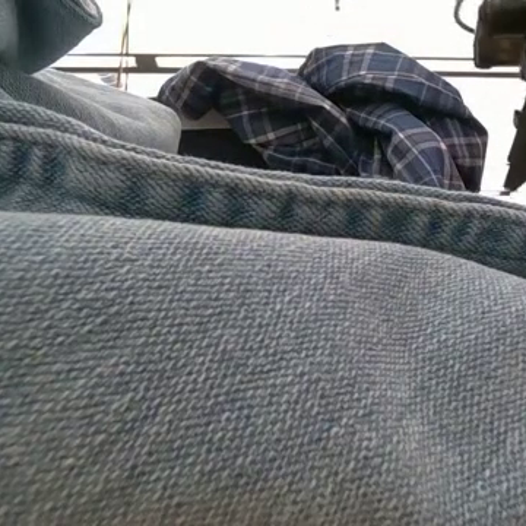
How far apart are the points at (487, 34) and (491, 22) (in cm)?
0.9
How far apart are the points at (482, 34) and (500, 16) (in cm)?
1.7
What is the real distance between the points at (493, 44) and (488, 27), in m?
0.017
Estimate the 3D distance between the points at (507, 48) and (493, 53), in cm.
1.2
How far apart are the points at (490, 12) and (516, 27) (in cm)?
2.4
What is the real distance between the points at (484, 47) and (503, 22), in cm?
2.7
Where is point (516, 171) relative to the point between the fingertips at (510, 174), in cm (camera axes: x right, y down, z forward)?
1.7, -0.7, 2.7
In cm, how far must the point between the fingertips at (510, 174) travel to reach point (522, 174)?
3.3
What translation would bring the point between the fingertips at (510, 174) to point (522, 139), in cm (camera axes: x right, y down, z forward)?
-0.8, -1.9, -3.5
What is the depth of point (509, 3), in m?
0.354
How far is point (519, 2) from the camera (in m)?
0.351
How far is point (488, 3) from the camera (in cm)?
36.7
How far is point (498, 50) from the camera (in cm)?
39.3
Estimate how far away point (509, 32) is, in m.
0.369
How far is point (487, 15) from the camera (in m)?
0.370
